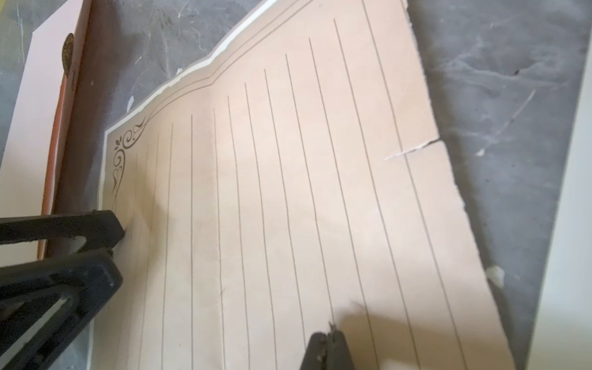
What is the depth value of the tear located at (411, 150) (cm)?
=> 9.6 cm
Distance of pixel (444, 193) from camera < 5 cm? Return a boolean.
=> False
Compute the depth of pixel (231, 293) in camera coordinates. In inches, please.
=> 4.9 in
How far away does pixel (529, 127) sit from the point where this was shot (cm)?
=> 8.1 cm
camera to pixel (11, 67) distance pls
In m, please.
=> 0.341 m
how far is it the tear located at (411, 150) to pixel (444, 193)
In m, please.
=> 0.016 m
